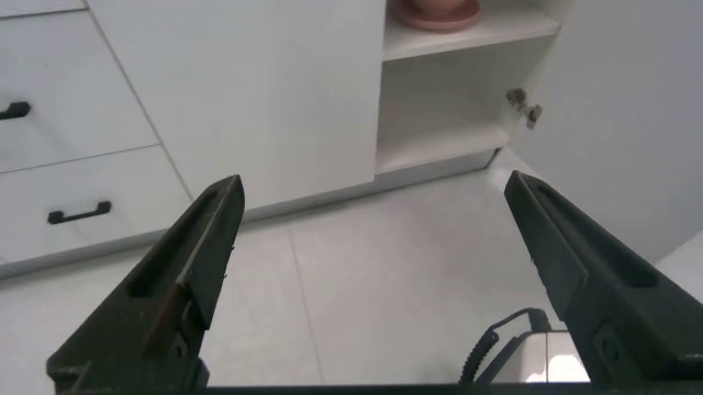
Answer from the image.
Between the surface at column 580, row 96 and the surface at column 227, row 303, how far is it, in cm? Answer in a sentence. That's roughly 81.6 cm.
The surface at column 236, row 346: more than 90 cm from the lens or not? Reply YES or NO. NO
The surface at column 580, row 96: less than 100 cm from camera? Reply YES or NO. YES
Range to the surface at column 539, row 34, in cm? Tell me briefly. Close to 68.5 cm.
